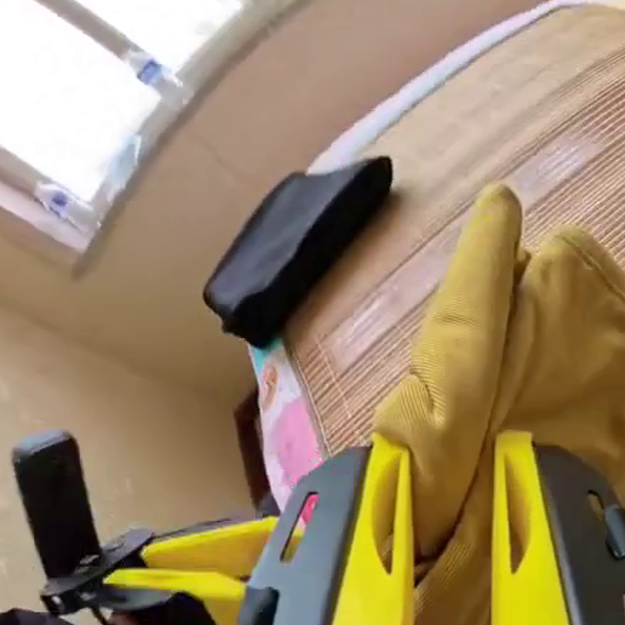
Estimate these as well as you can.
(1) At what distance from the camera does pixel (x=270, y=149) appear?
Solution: 1265 millimeters
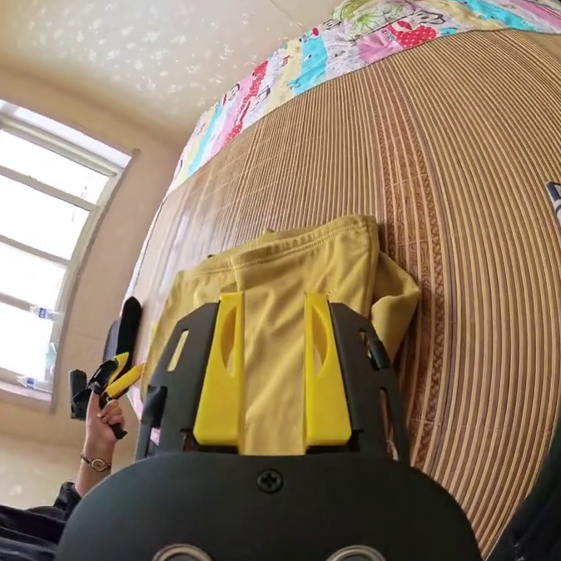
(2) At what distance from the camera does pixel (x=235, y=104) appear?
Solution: 907 millimeters
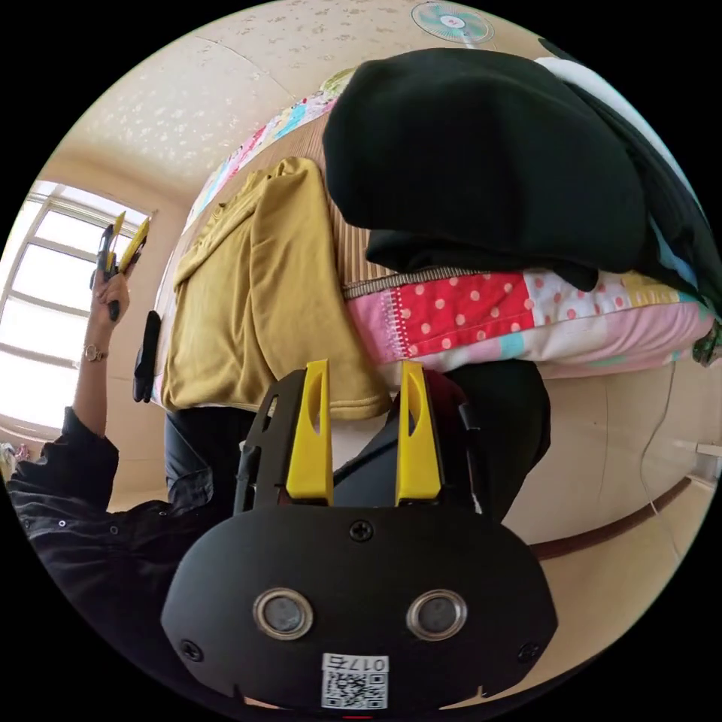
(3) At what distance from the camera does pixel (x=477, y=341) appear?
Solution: 163 millimeters
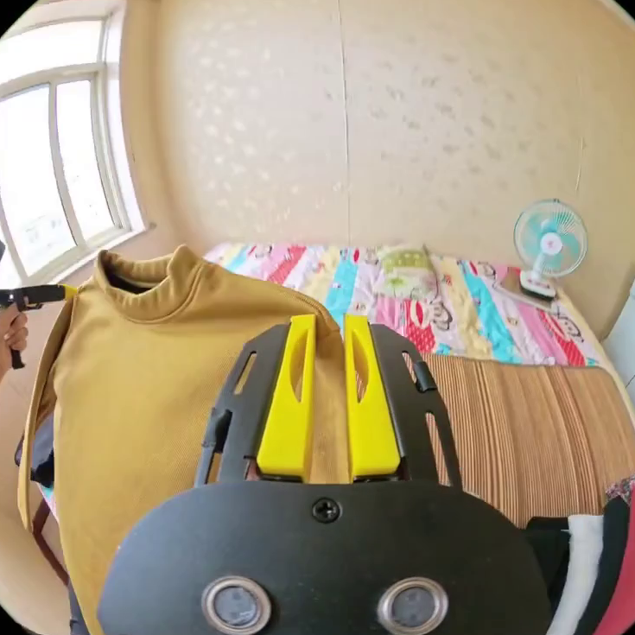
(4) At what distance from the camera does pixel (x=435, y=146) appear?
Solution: 920 millimeters
